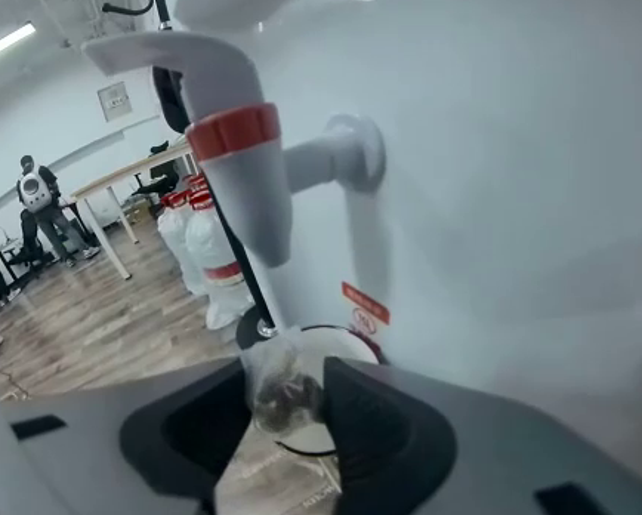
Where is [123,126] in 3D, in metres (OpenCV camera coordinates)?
(-3.123, -2.129, 2.392)

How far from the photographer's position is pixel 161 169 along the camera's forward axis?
2.88m

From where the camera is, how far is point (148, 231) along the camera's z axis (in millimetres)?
2231

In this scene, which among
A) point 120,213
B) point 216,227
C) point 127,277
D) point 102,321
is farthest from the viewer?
point 120,213

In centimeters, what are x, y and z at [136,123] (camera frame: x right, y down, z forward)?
(-295.3, -221.2, 252.3)

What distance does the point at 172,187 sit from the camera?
2876 mm

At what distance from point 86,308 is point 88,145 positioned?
10.095 ft

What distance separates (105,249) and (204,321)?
1072 mm

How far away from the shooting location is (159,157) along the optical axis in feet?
3.99

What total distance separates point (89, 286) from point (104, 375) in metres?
1.31

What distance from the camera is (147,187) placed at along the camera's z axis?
2.58 meters

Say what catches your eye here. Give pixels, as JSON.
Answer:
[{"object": "white cup", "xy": [340, 349]}, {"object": "small clear bag", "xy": [281, 397]}, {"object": "water dispenser", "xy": [518, 138]}]

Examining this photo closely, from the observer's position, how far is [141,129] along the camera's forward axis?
261.6 centimetres

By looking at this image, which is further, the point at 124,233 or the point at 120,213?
the point at 124,233

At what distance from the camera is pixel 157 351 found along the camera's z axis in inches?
32.00

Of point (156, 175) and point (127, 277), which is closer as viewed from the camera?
point (127, 277)

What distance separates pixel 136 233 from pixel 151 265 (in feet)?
4.44

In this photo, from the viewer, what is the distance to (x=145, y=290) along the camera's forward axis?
1.22 metres
